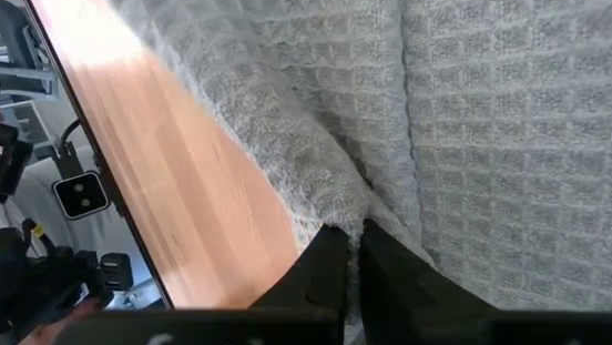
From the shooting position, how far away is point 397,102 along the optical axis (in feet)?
0.324

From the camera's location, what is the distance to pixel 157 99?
227mm

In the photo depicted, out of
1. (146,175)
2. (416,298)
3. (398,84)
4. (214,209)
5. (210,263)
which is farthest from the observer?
(146,175)

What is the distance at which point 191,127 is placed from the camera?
0.205 m

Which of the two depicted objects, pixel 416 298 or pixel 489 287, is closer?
pixel 416 298

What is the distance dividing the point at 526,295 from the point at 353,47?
0.080 meters

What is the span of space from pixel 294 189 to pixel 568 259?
0.072 meters

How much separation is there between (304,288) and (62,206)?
1.377 feet

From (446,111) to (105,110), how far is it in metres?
0.323

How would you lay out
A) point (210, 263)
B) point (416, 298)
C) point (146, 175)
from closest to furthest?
point (416, 298) → point (210, 263) → point (146, 175)

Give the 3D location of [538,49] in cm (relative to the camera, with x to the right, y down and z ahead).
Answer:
(4.7, -2.5, 7.1)

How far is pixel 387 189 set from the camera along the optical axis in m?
0.109

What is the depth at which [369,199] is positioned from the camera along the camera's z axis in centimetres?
10.7

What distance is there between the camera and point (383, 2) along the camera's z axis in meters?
0.090

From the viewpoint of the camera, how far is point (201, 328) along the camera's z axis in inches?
1.34

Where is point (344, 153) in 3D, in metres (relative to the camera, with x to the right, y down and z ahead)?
(0.012, -0.006, 0.110)

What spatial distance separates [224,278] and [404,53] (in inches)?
8.01

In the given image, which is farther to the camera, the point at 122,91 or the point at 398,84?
the point at 122,91

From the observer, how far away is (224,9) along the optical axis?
0.128 meters

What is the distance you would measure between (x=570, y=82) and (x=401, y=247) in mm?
50

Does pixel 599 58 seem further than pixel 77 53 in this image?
No

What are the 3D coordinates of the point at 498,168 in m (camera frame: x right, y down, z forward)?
(0.047, -0.001, 0.086)

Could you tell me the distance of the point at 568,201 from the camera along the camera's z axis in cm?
7.7
